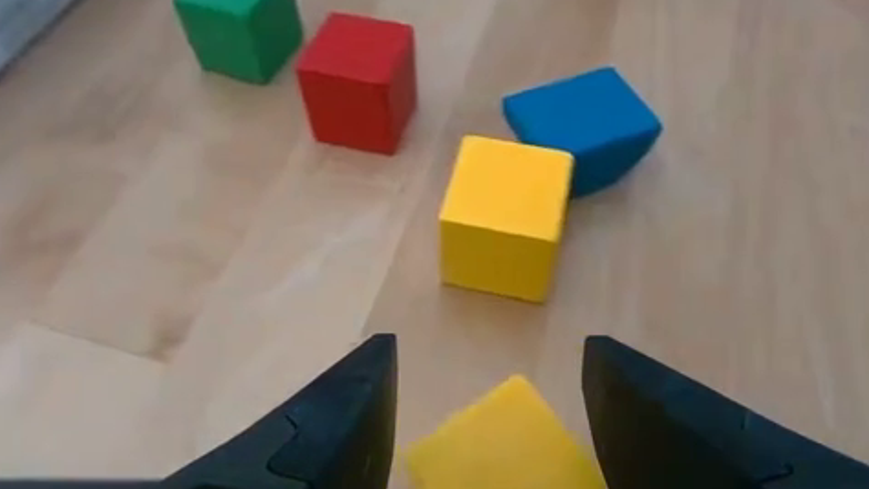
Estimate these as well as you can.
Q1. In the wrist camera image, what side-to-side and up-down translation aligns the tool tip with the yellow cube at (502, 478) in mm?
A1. 3 mm right / 19 mm down.

